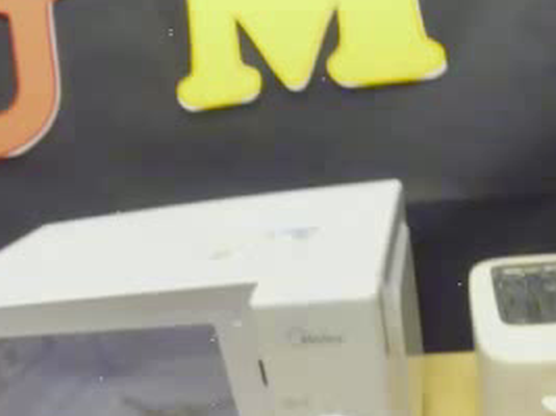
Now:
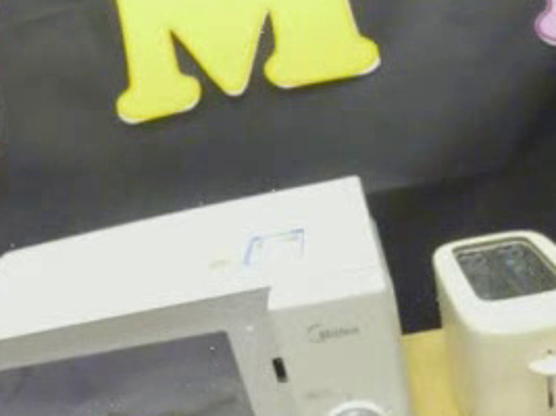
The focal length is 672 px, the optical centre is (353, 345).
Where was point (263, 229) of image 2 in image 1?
[280, 225]
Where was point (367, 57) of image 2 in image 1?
[433, 60]
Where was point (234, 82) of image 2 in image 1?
[296, 76]
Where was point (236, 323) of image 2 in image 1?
[223, 317]
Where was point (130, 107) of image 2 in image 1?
[190, 93]
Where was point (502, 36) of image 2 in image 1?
out of view
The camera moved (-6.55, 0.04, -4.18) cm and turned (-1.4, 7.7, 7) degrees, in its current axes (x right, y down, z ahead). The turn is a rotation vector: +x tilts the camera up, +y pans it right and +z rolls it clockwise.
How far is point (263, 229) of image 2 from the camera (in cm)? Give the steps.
Same point in image 1: (280, 225)
Lens distortion: too large to triangulate
Depth ≈ 57.4 cm
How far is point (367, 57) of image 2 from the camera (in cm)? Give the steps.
Same point in image 1: (433, 60)
Lens distortion: too large to triangulate
Depth ≈ 79.9 cm
